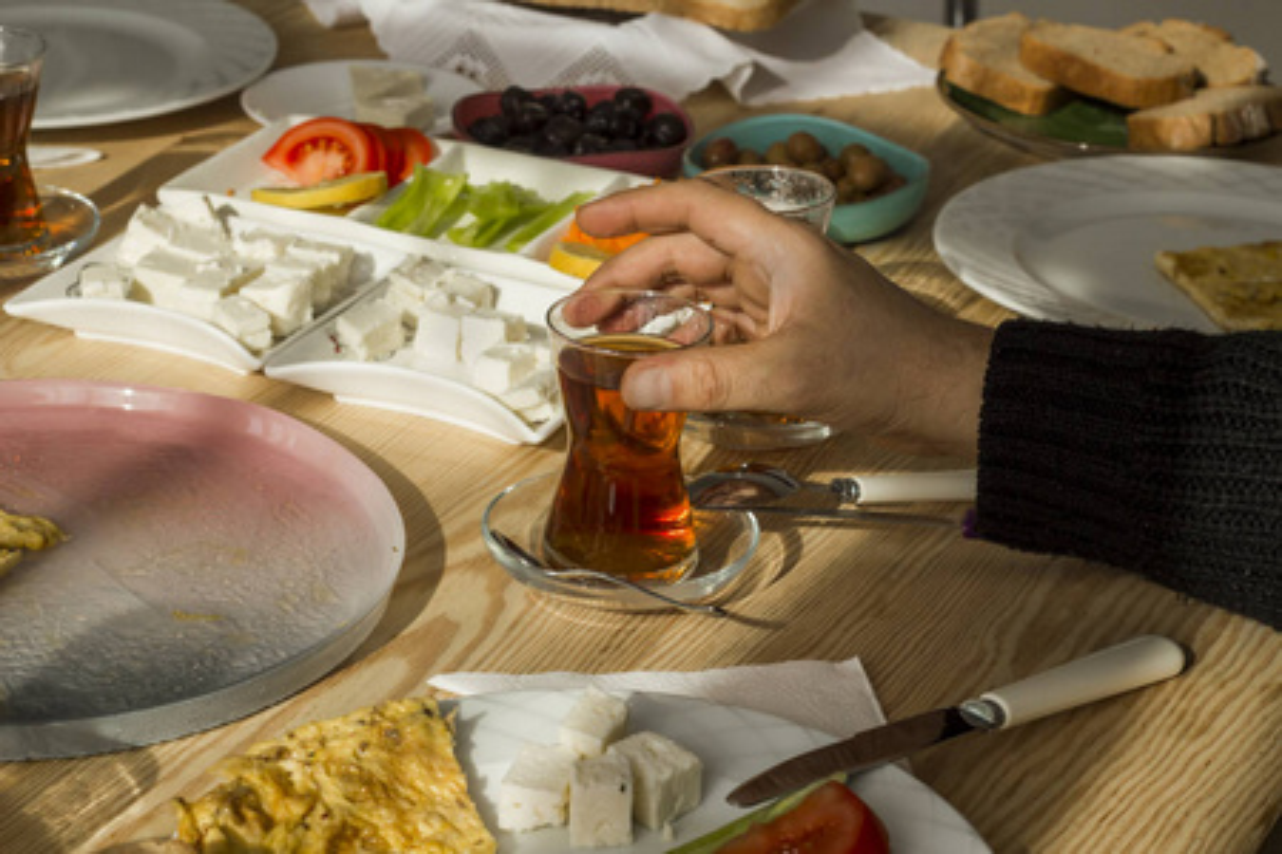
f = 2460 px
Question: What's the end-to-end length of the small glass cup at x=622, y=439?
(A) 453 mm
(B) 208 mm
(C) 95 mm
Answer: C

